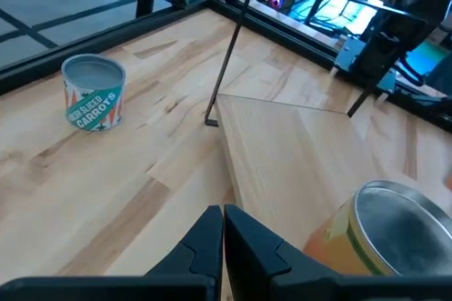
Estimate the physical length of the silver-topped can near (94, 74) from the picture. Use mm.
Approx. 85 mm
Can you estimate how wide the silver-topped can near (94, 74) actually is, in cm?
Approx. 5.9 cm
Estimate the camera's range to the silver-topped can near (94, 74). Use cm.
Approx. 31.6 cm
